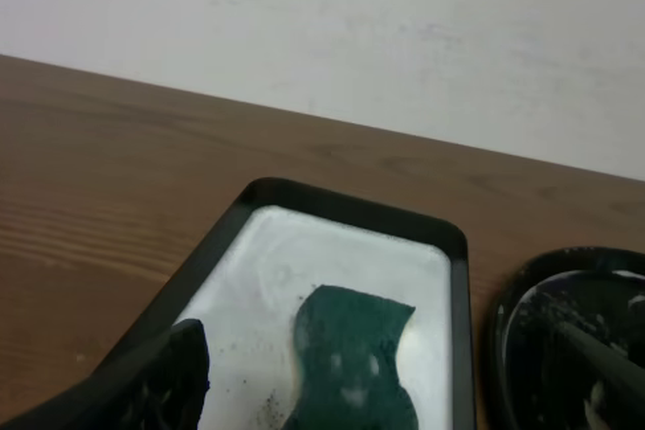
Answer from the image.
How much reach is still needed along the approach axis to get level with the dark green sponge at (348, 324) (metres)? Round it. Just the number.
0.13
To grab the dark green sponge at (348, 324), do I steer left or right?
left
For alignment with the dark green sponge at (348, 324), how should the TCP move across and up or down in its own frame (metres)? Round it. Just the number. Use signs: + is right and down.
-0.02, 0.12
